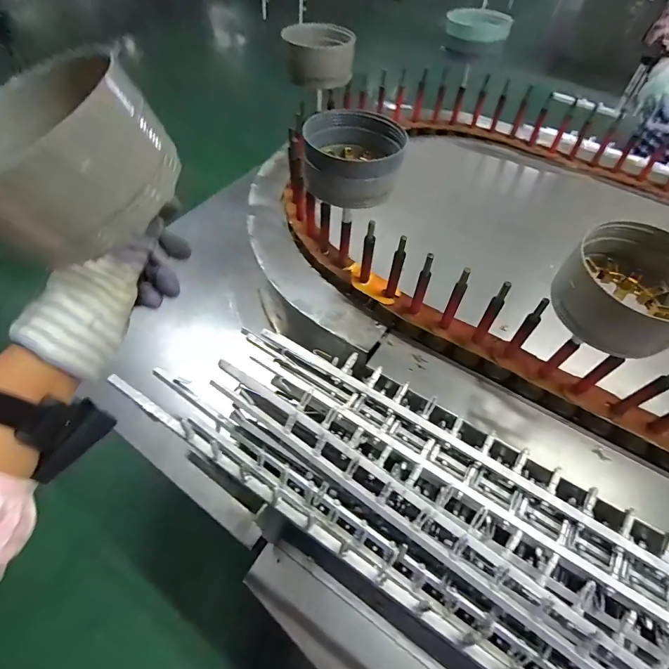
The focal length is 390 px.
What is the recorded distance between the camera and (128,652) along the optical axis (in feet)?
3.393

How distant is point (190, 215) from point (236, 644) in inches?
47.99

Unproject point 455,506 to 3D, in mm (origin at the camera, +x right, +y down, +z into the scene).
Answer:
(171, 244, 559)

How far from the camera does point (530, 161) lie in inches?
39.94

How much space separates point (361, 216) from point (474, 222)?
334 mm

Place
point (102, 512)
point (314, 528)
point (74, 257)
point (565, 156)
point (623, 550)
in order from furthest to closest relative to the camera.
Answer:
point (102, 512)
point (565, 156)
point (623, 550)
point (314, 528)
point (74, 257)

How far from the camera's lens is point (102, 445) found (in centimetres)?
109.7

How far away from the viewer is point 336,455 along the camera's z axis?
58.0cm

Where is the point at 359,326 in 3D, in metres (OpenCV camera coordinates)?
(0.042, -0.014, 0.671)

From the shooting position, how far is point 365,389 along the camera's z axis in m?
0.598

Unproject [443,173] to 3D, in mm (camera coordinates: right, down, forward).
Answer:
(309, -455, 1117)

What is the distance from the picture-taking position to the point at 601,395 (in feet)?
1.826

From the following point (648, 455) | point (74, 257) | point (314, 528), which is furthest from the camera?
point (648, 455)

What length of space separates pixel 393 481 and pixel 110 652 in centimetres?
103.2

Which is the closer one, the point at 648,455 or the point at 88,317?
the point at 88,317

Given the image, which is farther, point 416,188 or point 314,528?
point 416,188

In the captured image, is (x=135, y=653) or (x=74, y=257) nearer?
(x=74, y=257)

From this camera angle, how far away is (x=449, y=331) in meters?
0.613

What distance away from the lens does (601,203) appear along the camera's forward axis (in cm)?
97.2

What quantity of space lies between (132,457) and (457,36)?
1343mm

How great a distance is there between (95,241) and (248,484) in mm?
322

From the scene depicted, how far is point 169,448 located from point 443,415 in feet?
1.622

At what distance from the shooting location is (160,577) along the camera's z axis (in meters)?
1.132
